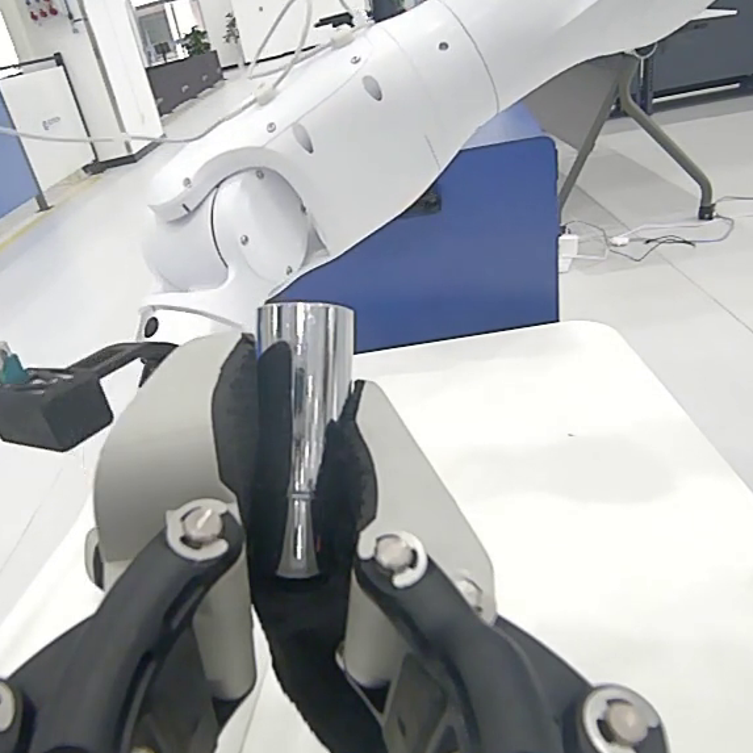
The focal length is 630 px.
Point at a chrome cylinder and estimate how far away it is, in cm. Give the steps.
Location: (316, 333)
Opposite edges: (305, 302), (305, 577)
Apparent size = 577 - 302 = 275 px
True size ≈ 5.0 cm
Distance from the camera = focal length · true size / apparent size = 630 · 5.0 / 275 = 11.5 cm
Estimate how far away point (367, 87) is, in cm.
35.7
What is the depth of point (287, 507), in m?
0.113
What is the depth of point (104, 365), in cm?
34.1
